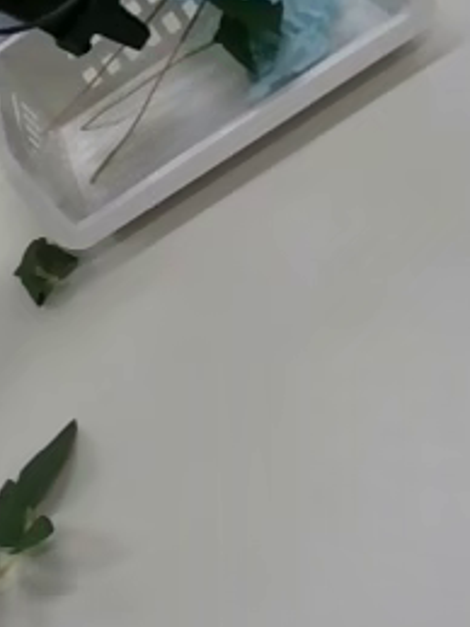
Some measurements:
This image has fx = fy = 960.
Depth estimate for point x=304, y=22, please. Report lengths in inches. approx. 30.7 inches
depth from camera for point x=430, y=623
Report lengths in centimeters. approx. 48.6 centimeters
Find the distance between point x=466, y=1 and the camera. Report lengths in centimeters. approx. 78.4 centimeters
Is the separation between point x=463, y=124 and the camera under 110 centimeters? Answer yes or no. yes
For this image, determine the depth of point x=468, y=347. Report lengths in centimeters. approx. 57.4 centimeters
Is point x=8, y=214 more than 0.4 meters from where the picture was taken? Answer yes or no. yes
